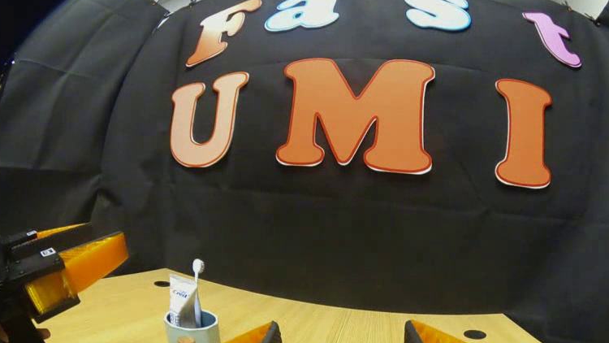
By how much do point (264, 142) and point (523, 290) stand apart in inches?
32.26

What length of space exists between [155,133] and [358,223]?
79.4 cm

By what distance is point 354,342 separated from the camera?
388mm

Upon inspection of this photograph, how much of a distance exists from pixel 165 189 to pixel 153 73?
0.561 meters

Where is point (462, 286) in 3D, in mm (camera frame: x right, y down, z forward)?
(381, 295, 506)

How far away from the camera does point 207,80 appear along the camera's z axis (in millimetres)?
834

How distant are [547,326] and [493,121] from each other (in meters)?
0.654

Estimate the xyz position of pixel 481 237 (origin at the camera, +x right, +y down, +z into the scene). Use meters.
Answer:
(0.410, 0.153, 0.509)

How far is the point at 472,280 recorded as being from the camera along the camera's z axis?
1.643ft

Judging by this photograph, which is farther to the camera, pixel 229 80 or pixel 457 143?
pixel 229 80

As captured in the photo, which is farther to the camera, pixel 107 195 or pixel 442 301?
pixel 107 195

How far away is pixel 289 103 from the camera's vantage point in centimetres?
70.9

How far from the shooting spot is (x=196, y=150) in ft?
2.639

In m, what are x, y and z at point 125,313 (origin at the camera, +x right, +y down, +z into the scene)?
(-0.390, 0.292, 0.386)

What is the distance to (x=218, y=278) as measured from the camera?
2.386ft

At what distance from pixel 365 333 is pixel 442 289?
240 millimetres

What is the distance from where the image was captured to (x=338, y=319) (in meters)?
0.506

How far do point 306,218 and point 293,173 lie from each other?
0.131 metres

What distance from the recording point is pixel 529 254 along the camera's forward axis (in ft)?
1.497

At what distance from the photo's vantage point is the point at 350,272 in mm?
600
